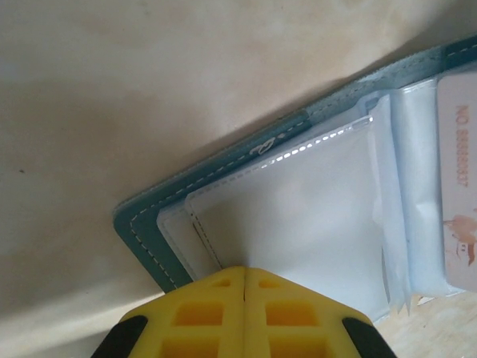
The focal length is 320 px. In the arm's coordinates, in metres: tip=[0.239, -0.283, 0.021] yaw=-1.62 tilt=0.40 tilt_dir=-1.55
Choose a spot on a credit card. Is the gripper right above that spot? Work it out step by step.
Credit card: at (471, 174)
Where the gripper would land: (234, 264)
Gap right in the image ≈ 0.057 m
Gap up in the image ≈ 0.034 m
Image right, in the arm's axes = (cos(yaw), sin(yaw)) = (cos(-1.62), sin(-1.62)) = (-0.049, -0.999)
Image up, in the arm's axes = (-sin(yaw), cos(yaw)) = (0.999, -0.049)
Move = gap right × image right + gap up × image up = 0.057 × (-0.049, -0.999) + 0.034 × (0.999, -0.049) = (0.031, -0.059) m
Goal = tip + move = (0.239, -0.283) + (0.031, -0.059) = (0.270, -0.342) m
Length of the move = √(0.031² + (-0.059)²) = 0.067 m
Lined up (within 0.02 m)? 0.067 ≥ 0.02, so no
